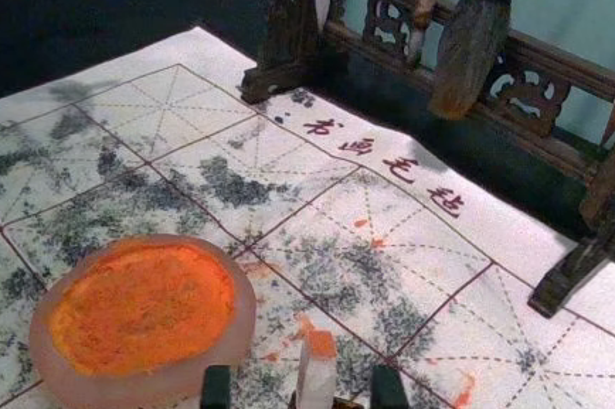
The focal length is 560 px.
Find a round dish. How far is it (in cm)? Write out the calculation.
Location: (85, 387)
Opposite edges: (30, 348), (253, 292)
Span in the image = √((253 - 30)² + (348 - 292)²) = 230 px
Real span ≈ 10.3 cm
Depth = focal length × real span / span in the image = 560 × 10.3 / 230 = 25.1 cm
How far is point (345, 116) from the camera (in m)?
0.415
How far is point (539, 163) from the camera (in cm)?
38.1
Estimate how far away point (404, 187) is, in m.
0.347
